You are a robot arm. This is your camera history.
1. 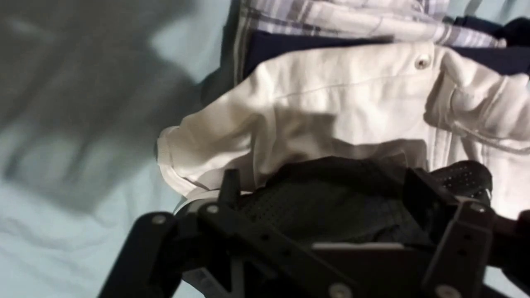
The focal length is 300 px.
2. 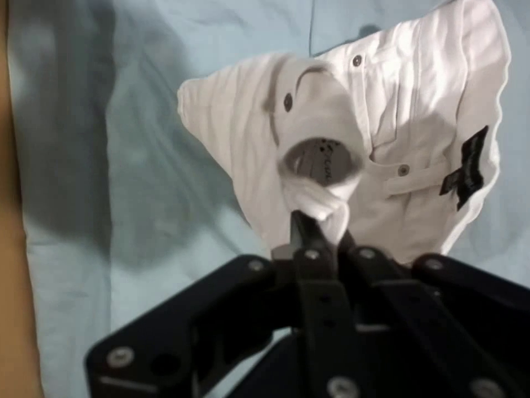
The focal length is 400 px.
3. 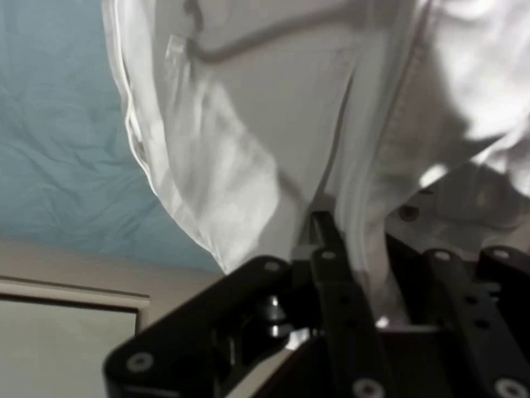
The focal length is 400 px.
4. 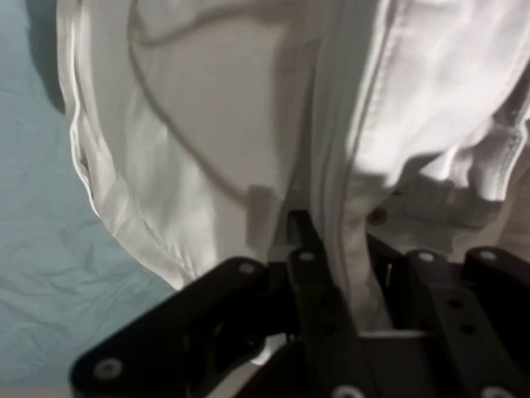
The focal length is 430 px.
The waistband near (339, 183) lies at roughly 13.1cm from the camera.
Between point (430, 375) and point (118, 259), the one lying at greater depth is point (118, 259).
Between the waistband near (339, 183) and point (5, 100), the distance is 48.1cm.
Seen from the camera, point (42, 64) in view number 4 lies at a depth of 46.4cm.
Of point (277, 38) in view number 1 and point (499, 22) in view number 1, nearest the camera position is point (277, 38) in view number 1.
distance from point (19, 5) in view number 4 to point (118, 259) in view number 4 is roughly 42.8cm
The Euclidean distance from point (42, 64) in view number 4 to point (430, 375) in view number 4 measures 50.6cm.
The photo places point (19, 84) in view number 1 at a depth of 23.0cm.
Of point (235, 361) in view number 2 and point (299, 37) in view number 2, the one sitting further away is point (299, 37) in view number 2.
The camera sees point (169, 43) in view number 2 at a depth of 43.7cm.
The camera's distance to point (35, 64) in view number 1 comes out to 23.1cm.
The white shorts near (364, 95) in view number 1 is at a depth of 22.9cm.
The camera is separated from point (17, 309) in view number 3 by 103.6cm.
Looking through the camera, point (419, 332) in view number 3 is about 9.4cm away.
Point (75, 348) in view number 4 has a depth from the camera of 85.5cm.
